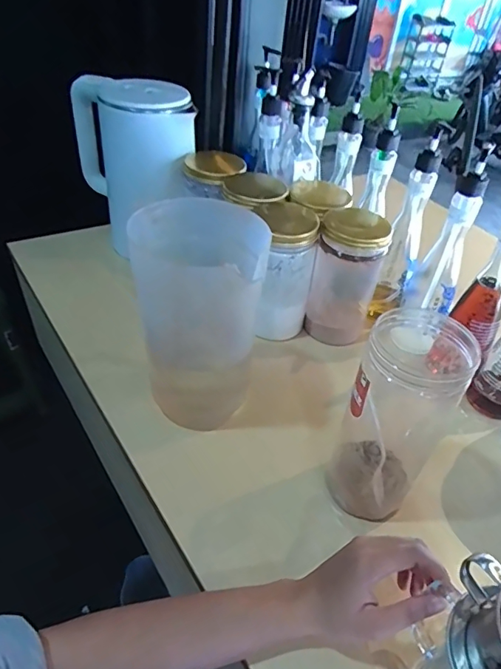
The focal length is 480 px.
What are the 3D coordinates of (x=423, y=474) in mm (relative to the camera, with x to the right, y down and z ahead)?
(194, 157, 508)

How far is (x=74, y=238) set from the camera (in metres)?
0.87

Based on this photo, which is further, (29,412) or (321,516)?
(29,412)

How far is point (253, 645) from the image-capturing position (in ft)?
1.17

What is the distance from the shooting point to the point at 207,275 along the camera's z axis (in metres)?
0.41

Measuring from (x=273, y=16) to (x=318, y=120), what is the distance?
0.22m

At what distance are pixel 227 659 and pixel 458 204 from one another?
1.768ft

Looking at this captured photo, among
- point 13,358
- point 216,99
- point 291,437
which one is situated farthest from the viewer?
point 13,358

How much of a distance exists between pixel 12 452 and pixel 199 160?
1.40 meters

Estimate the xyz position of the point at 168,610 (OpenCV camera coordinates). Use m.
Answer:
(-0.066, 0.224, 0.367)

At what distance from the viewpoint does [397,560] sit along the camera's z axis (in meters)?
0.34

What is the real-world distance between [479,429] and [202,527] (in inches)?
14.66

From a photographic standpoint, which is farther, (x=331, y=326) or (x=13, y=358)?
(x=13, y=358)

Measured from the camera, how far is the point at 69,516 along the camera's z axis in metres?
1.80

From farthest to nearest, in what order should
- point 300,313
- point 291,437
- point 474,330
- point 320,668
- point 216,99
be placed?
point 216,99, point 300,313, point 474,330, point 291,437, point 320,668

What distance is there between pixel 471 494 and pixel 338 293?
0.32m

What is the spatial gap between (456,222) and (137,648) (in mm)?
563

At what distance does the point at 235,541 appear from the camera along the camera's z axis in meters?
0.45

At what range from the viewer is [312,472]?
0.51m

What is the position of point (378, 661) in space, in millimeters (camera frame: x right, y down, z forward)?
(109, 277, 372)

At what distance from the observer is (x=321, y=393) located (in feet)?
1.97

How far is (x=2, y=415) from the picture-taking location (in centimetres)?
164.4
